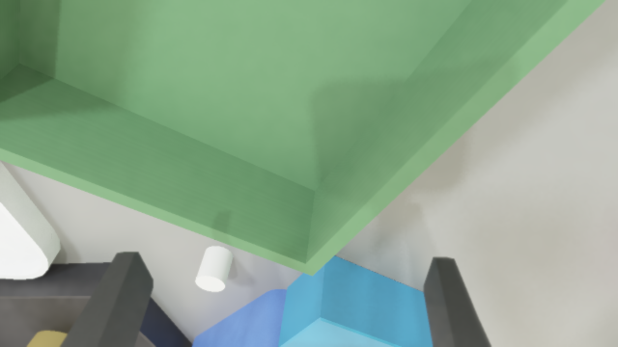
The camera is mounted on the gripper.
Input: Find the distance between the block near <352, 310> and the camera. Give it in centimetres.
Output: 24.5 centimetres.
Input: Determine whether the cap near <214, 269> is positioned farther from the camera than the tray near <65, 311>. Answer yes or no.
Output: No.
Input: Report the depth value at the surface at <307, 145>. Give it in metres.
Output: 0.199 metres.
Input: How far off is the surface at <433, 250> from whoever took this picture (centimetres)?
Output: 25.2 centimetres.
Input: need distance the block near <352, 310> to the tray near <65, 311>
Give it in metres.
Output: 0.265 metres.
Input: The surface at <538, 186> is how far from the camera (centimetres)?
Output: 20.7 centimetres.
